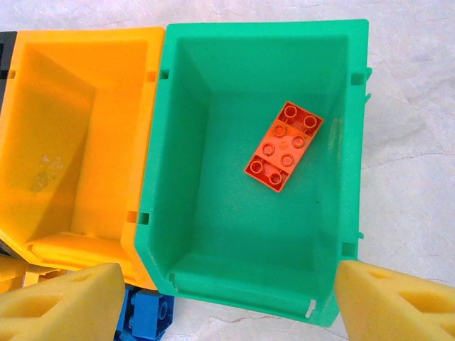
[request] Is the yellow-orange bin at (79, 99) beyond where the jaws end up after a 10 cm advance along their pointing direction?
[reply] yes
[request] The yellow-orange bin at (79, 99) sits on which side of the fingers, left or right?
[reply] left
